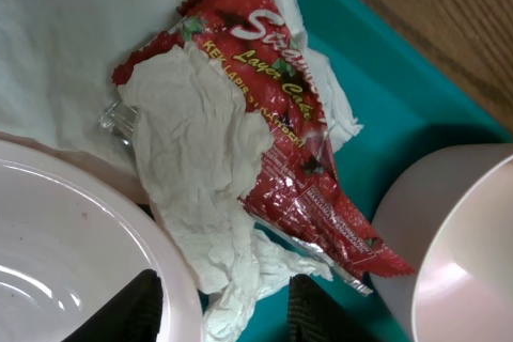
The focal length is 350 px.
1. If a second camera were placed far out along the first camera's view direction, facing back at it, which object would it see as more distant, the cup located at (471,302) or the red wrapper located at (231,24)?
The red wrapper.
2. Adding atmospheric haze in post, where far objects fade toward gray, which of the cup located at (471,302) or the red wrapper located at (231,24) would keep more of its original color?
The red wrapper.
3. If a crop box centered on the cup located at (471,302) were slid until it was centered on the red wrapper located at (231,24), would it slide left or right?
Left.
